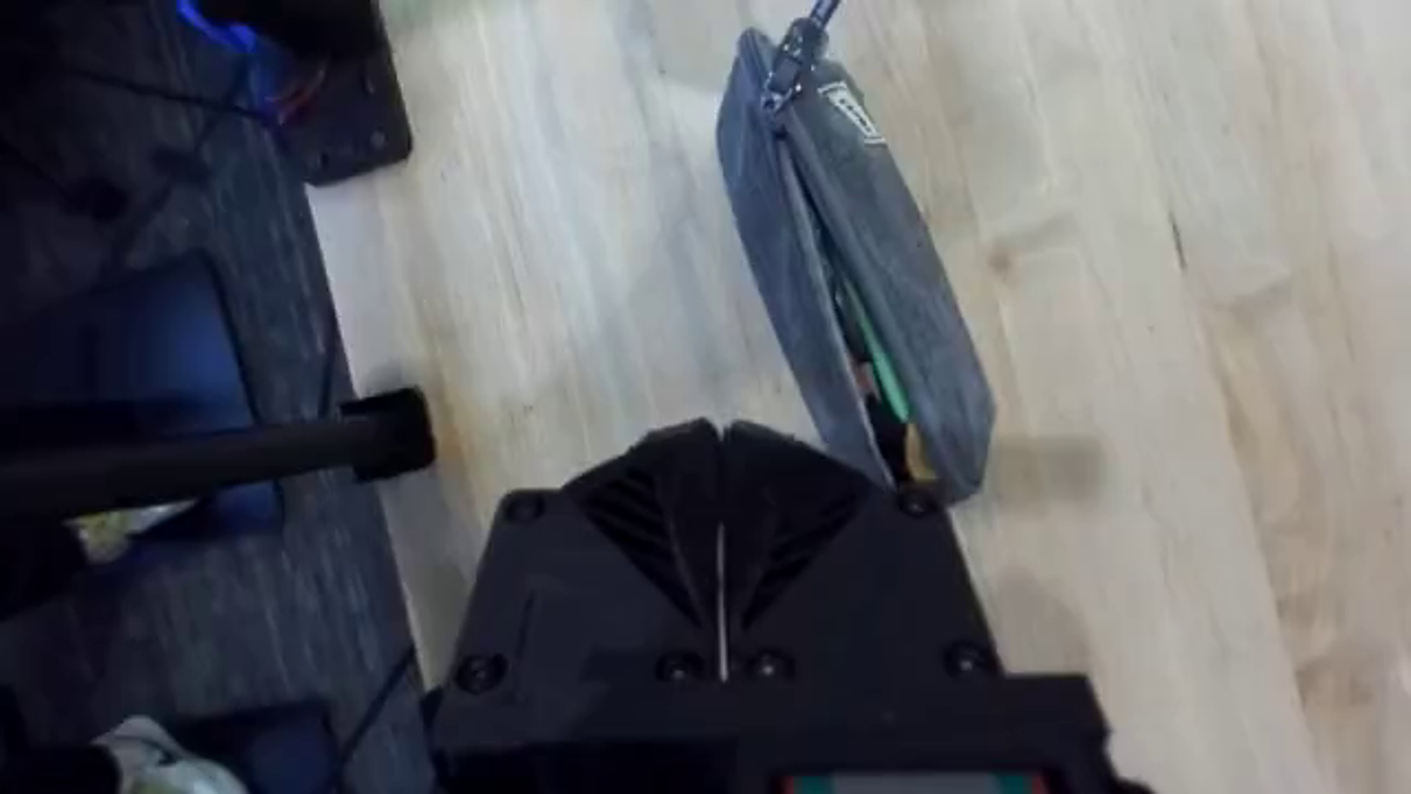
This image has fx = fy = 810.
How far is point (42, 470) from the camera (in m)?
0.260
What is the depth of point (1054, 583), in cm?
41.1
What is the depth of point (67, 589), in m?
1.449
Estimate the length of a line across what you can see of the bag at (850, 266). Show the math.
Real span ~ 8.3 cm
Endpoints: (764, 301), (930, 235)
Apparent span = sqrt((930 - 764)**2 + (301 - 235)**2) = 179 px
